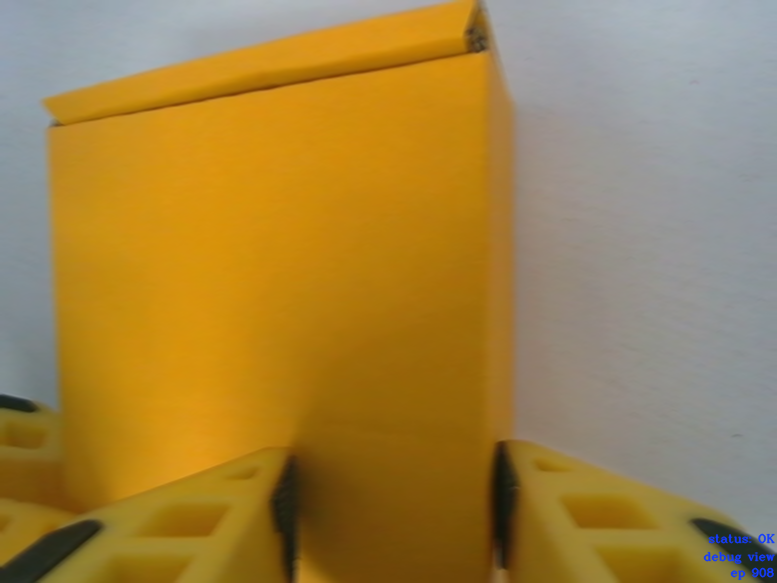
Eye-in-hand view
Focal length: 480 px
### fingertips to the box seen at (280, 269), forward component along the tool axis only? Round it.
1 centimeter

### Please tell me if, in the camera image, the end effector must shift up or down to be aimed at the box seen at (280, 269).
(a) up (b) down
a

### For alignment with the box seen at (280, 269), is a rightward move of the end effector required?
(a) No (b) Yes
a

